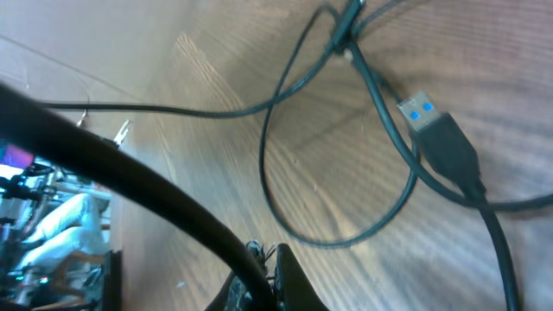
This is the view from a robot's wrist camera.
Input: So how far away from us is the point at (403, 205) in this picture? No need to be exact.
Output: 167mm
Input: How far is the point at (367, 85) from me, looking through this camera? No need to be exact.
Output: 210mm
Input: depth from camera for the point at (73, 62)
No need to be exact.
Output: 699mm
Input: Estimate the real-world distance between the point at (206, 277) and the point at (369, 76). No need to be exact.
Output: 249mm
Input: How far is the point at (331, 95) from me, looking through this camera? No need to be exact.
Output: 243mm
